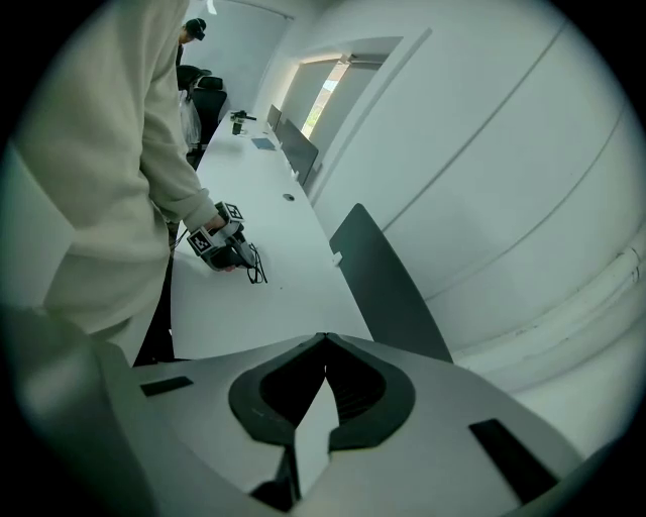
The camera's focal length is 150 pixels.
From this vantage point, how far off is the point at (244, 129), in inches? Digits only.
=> 45.5
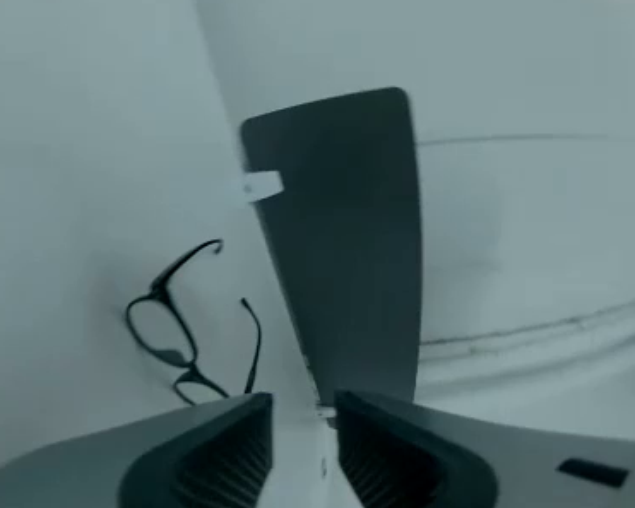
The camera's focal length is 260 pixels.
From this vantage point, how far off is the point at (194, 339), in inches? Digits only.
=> 8.7
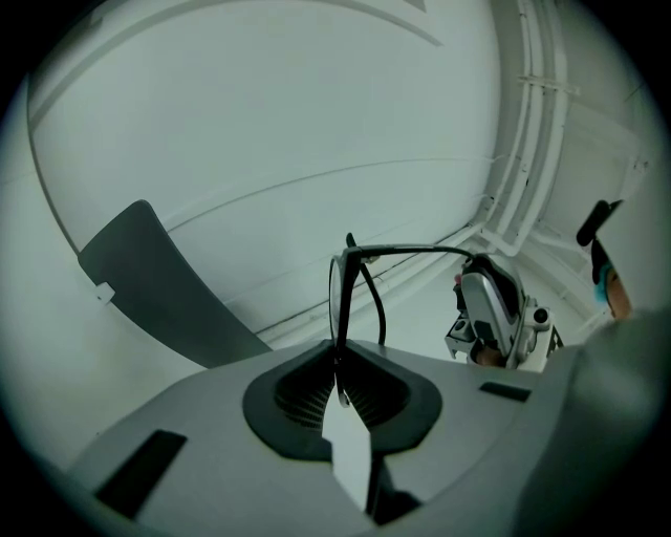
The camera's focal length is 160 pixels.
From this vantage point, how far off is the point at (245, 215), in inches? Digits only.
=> 13.4
